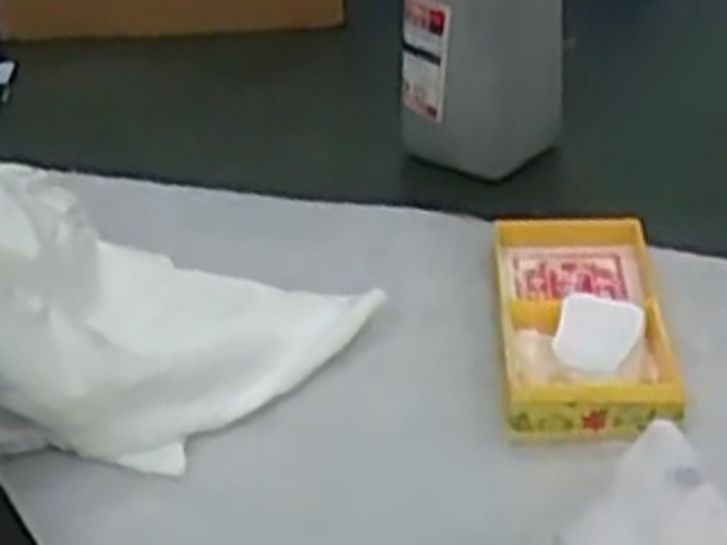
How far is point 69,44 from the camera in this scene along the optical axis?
0.697 metres

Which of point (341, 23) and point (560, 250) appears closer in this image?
point (560, 250)

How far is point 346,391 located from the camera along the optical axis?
0.437 metres

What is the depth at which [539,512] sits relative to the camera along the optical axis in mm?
383

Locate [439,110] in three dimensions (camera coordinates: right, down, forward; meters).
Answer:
(0.031, -0.066, 0.555)

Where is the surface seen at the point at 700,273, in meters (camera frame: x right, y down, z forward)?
(0.121, 0.000, 0.487)

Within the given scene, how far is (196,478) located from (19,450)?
0.055 m

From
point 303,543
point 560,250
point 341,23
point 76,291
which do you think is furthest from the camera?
point 341,23

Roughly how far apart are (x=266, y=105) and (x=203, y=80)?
0.039 m

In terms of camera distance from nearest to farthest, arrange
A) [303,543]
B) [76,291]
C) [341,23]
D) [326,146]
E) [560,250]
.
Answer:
1. [303,543]
2. [76,291]
3. [560,250]
4. [326,146]
5. [341,23]

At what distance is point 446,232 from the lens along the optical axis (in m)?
0.514

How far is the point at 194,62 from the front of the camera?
69.0cm

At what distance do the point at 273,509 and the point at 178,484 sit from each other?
3.0cm

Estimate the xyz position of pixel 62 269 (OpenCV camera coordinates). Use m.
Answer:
(-0.092, -0.001, 0.426)

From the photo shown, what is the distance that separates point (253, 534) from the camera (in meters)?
0.384

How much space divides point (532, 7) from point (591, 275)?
0.396ft

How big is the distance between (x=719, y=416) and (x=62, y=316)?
0.199 meters

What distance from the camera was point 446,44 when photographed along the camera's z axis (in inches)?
20.93

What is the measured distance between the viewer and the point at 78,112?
2.151 feet

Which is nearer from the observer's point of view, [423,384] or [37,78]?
[423,384]

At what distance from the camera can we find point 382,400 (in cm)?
43.4

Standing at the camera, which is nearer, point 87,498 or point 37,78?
point 87,498

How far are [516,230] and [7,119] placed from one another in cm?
26.9
